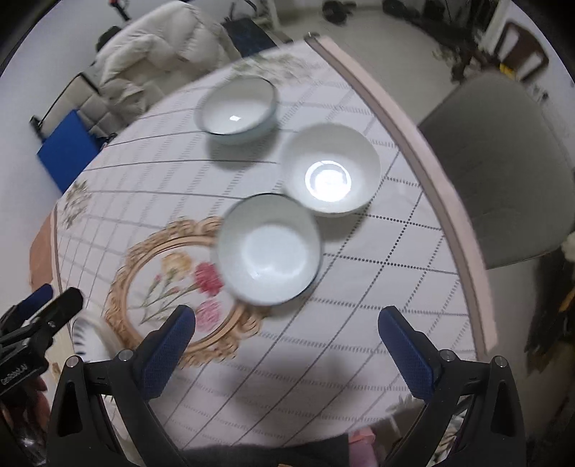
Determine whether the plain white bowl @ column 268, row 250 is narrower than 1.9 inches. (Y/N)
N
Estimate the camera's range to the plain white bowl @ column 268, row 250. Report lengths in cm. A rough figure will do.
It's about 25 centimetres away.
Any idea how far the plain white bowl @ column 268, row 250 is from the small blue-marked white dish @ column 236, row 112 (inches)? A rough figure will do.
approx 8 inches
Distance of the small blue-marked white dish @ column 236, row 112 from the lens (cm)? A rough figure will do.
It's about 28 centimetres away.
